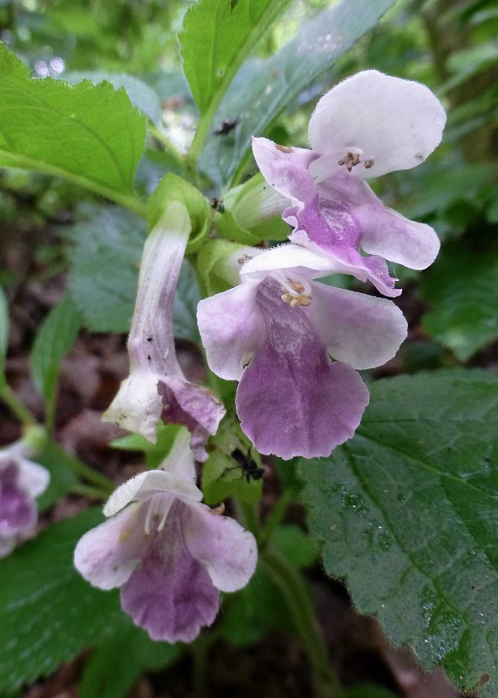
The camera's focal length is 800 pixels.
<question>distance from camera to the white and purple flower @ [159, 350]?
A) 10.7 centimeters
B) 5.0 centimeters
C) 2.3 centimeters
D) 1.1 centimeters</question>
<answer>A</answer>
<question>Ignore everything else; how wide is the white petal @ [378, 121]?
A) 7.3 centimeters
B) 1.8 centimeters
C) 3.6 centimeters</question>
<answer>B</answer>
<question>How far away from the viewer does the white petal @ [378, 121] sit?
A) 6.9 centimeters
B) 10.6 centimeters
C) 24.5 centimeters
D) 16.1 centimeters</question>
<answer>B</answer>
